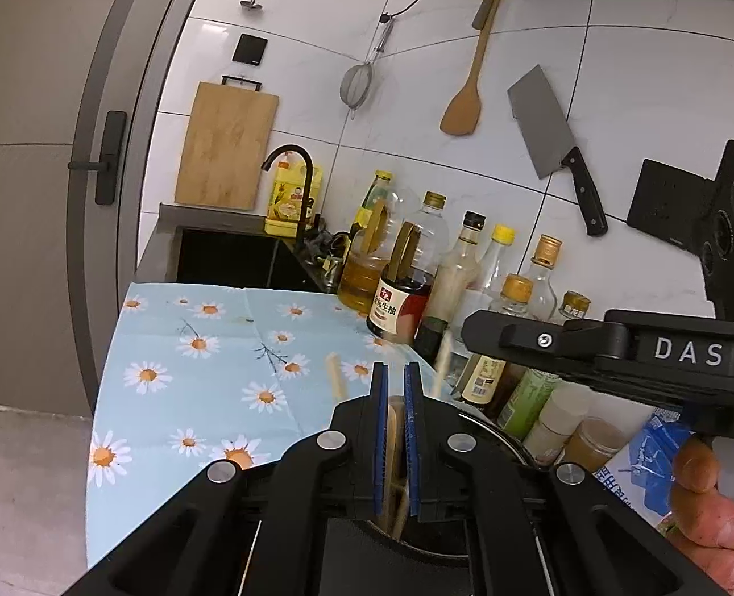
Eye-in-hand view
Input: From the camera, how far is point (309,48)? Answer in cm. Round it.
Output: approximately 87 cm
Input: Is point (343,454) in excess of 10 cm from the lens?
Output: no
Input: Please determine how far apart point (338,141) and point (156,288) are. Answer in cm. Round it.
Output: approximately 77 cm
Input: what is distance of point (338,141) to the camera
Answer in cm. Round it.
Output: approximately 106 cm
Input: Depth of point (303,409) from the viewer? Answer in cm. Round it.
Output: approximately 39 cm
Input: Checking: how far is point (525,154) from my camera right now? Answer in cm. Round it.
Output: approximately 47 cm
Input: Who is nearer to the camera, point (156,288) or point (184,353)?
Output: point (184,353)
